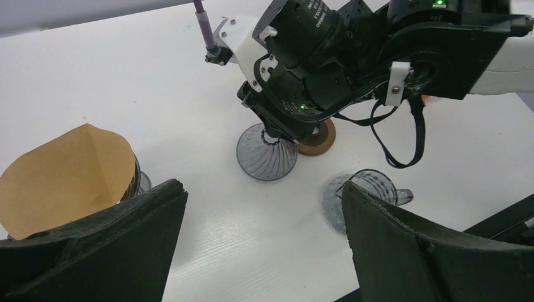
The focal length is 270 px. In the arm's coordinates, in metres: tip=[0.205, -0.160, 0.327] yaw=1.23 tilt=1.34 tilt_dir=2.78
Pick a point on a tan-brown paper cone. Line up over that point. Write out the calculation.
Tan-brown paper cone: at (67, 179)
Going straight down, the gripper lands at: (247, 250)
Gap right in the image: about -0.182 m
Gap up in the image: about 0.040 m
Image right, in the arm's axes = (cos(yaw), sin(yaw)) = (cos(1.23), sin(1.23)) = (0.334, 0.942)
Image up, in the arm's axes = (-sin(yaw), cos(yaw)) = (-0.942, 0.334)
Move = gap right * image right + gap up * image up = -0.182 * (0.334, 0.942) + 0.040 * (-0.942, 0.334) = (-0.098, -0.158) m
Target = tip + move = (0.205, -0.160) + (-0.098, -0.158) = (0.107, -0.318) m
Length of the move = sqrt((-0.098)^2 + (-0.158)^2) = 0.186 m
Lined up before the move (within 0.02 m)? 0.186 >= 0.02, so no
